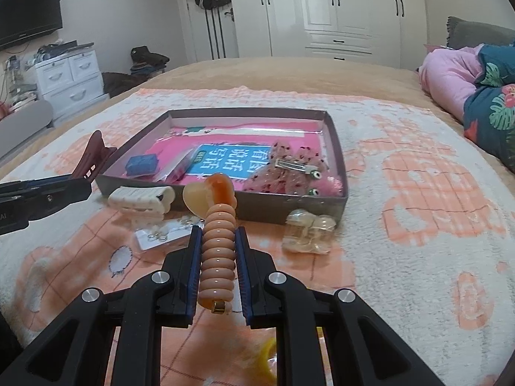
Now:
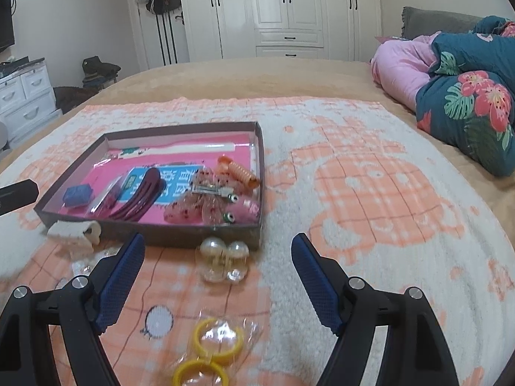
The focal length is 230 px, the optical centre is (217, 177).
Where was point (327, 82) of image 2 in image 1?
[379, 85]
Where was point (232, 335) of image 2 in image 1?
hidden
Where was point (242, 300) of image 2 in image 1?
[327, 273]
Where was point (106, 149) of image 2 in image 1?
[169, 127]
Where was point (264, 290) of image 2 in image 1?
[347, 265]
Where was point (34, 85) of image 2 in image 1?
[82, 68]
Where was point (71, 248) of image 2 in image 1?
[134, 216]
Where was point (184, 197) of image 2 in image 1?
[266, 171]
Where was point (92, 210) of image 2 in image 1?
[162, 178]
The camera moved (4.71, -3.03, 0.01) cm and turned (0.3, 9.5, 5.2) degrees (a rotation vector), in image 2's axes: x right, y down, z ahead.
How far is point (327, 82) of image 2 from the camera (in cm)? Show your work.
In image 1: (379, 85)
Lens distortion: too large to triangulate
Depth by eye ≈ 76.8 cm
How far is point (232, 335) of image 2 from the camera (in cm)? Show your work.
In image 1: hidden, so can't triangulate
Depth by eye ≈ 14.3 cm
